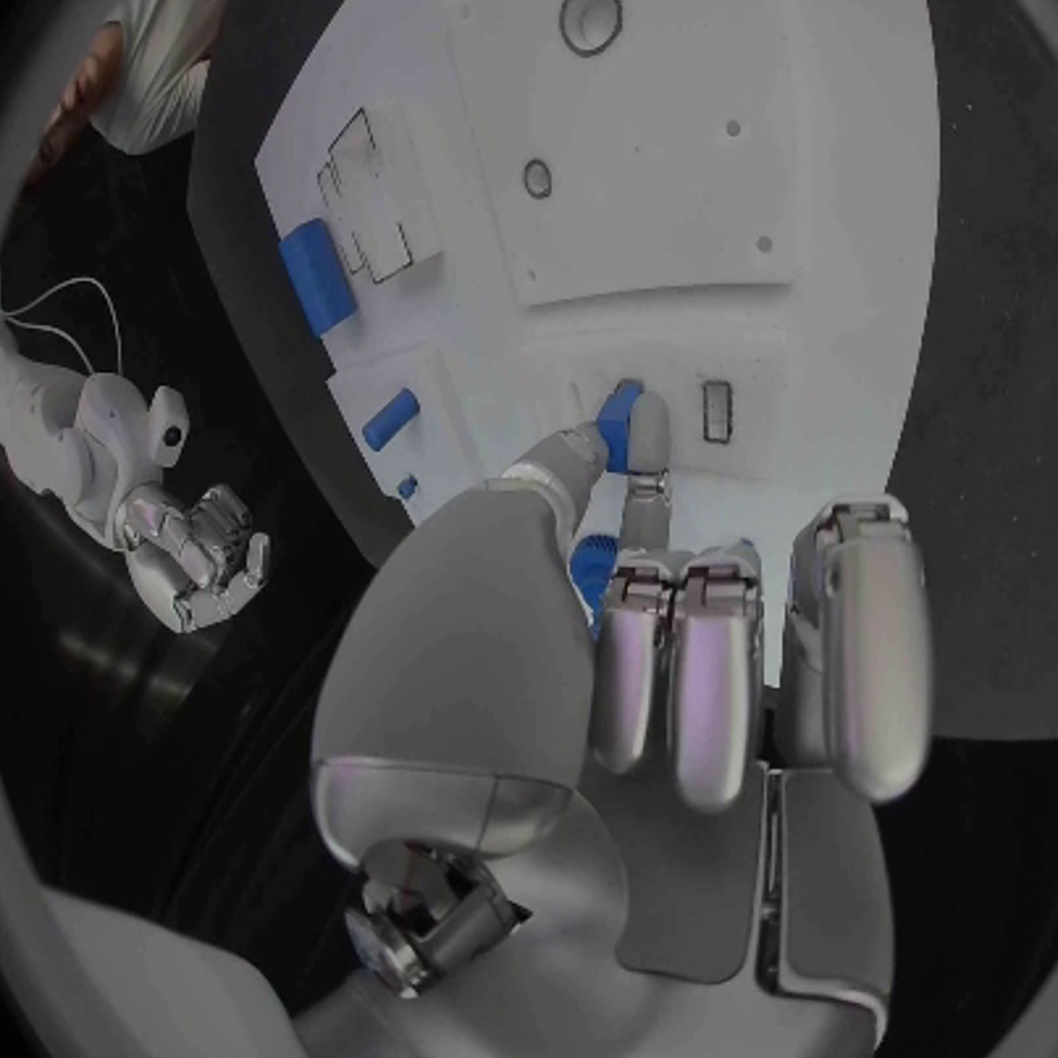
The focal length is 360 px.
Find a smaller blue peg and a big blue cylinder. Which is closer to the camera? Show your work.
Smaller blue peg: at (392, 421), depth ≈ 19.4 cm
Big blue cylinder: at (311, 279), depth ≈ 16.9 cm
Comparison: 16.9 < 19.4
Closer to the camera: big blue cylinder
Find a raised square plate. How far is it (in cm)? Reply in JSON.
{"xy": [631, 124], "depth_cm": 8.6}
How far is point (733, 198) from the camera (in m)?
0.087
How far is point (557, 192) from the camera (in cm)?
11.0
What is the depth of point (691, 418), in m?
0.138
